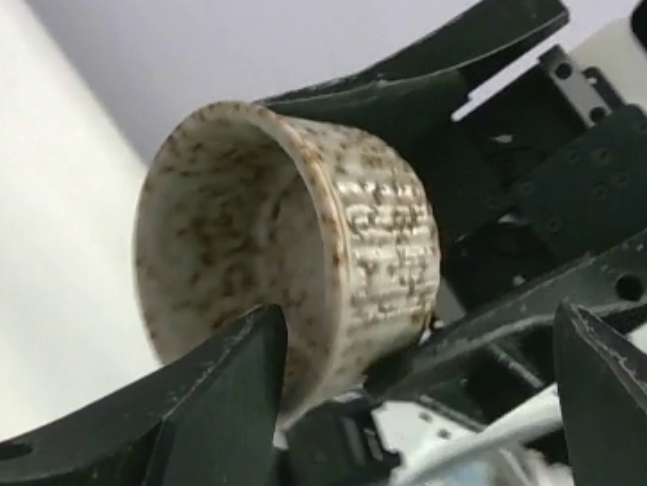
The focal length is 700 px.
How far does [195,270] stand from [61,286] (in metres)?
0.411

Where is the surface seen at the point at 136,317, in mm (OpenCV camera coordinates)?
(-156, 63, 616)

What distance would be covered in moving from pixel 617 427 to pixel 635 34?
0.178 m

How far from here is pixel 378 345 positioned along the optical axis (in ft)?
0.471

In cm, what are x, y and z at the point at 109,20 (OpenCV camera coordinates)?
(-22.3, -23.5, 76.5)

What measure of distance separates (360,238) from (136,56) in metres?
0.703

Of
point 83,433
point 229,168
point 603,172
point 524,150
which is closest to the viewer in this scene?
point 83,433

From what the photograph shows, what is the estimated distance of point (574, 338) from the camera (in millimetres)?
125

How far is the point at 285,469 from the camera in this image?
0.548m

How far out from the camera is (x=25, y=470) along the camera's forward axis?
0.069 meters

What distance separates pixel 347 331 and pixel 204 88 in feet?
2.244

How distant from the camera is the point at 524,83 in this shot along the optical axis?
23.7cm

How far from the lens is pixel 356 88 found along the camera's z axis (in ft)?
0.643

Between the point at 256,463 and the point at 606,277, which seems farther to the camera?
the point at 606,277

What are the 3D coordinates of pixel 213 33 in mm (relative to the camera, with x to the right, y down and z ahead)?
(-114, -223, 755)

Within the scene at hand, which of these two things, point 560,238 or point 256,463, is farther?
point 560,238

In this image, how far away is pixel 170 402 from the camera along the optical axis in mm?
96

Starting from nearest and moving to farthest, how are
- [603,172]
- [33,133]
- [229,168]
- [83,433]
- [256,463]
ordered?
[83,433]
[256,463]
[229,168]
[603,172]
[33,133]

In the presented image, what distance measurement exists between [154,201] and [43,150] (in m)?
0.494

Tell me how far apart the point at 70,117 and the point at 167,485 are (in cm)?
64.6

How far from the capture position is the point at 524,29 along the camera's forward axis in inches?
8.50

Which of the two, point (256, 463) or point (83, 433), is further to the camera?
point (256, 463)

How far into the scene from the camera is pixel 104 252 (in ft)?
2.044
